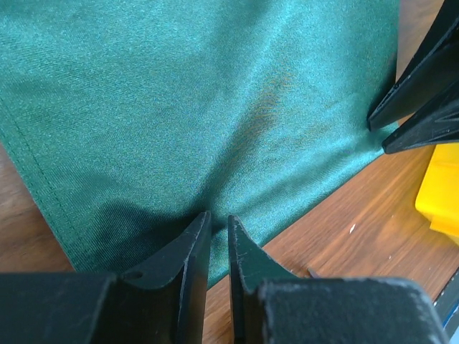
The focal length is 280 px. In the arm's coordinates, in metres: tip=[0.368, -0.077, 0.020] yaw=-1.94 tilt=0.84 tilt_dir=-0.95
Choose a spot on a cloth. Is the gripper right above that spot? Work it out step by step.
Cloth: at (150, 114)
Going straight down, the gripper lands at: (211, 216)
Error right in the image ≈ -0.032 m
Error up in the image ≈ 0.054 m
Image right, in the arm's axes = (cos(yaw), sin(yaw)) = (cos(-1.94), sin(-1.94)) = (-0.361, -0.933)
Image up, in the arm's axes = (-sin(yaw), cos(yaw)) = (0.933, -0.361)
Move = error right × image right + error up × image up = -0.032 × (-0.361, -0.933) + 0.054 × (0.933, -0.361) = (0.062, 0.010) m
Goal = tip + move = (0.368, -0.077) + (0.062, 0.010) = (0.430, -0.067) m
Distance to move = √(0.062² + 0.010²) = 0.063 m
Lined up (within 0.02 m)? 0.063 ≥ 0.02, so no
